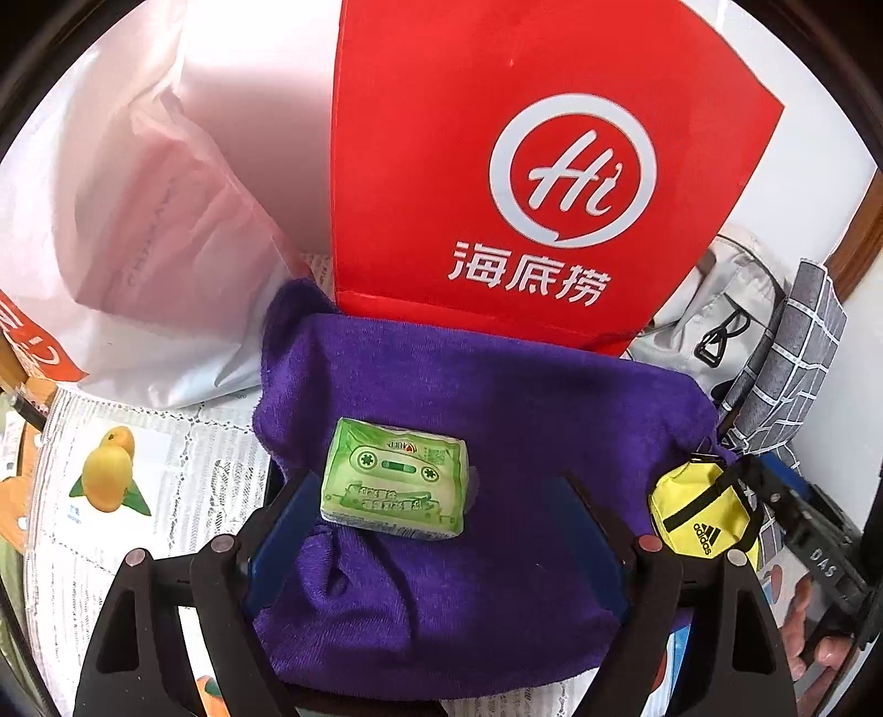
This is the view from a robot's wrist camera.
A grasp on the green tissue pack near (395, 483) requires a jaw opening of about 3.1 inches.
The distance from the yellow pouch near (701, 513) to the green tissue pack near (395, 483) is 9.0 inches.
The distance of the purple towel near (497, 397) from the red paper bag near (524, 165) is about 5.9 inches.
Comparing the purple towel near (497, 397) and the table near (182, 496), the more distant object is the purple towel.
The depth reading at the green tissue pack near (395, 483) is 6.4 inches.
